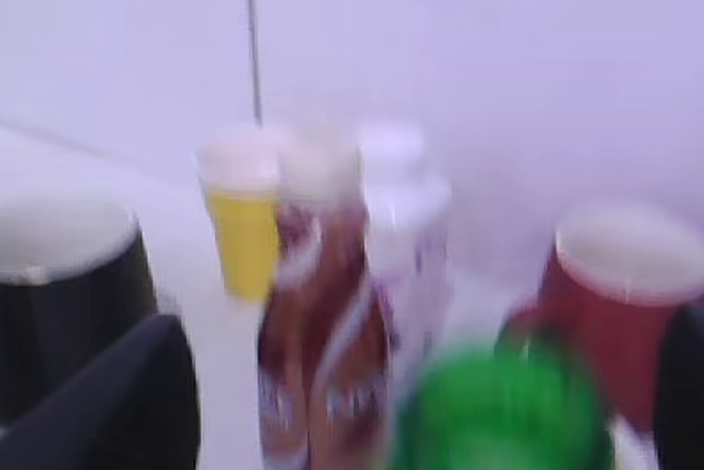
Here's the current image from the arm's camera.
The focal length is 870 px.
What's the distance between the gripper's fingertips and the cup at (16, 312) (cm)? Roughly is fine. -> Around 31cm to the cup at (16, 312).
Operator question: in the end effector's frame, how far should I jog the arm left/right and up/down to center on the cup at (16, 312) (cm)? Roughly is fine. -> The gripper should go 17cm left and 12cm down.
